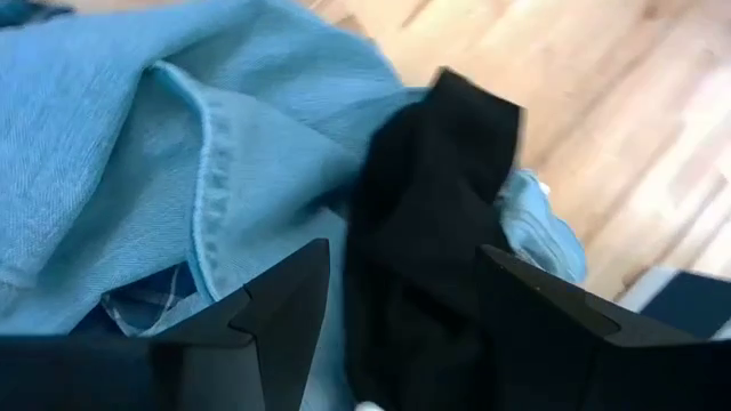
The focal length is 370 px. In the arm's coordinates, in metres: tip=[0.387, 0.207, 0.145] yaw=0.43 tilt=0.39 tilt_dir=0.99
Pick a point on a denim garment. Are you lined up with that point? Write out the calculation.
Denim garment: at (544, 241)
Where the gripper would land: (349, 233)
Offset right in the image ≈ 0.148 m
Offset up in the image ≈ -0.025 m
Image right, in the arm's axes = (cos(yaw), sin(yaw)) = (cos(0.43), sin(0.43)) = (0.909, 0.417)
Image up, in the arm's axes = (-sin(yaw), cos(yaw)) = (-0.417, 0.909)
Move = offset right · image right + offset up · image up = 0.148 · (0.909, 0.417) + (-0.025) · (-0.417, 0.909) = (0.145, 0.039) m
Target = tip + move = (0.387, 0.207) + (0.145, 0.039) = (0.532, 0.246) m
Length of the move = √(0.145² + 0.039²) = 0.150 m
Lined up (within 0.02 m)? 0.150 ≥ 0.02, so no
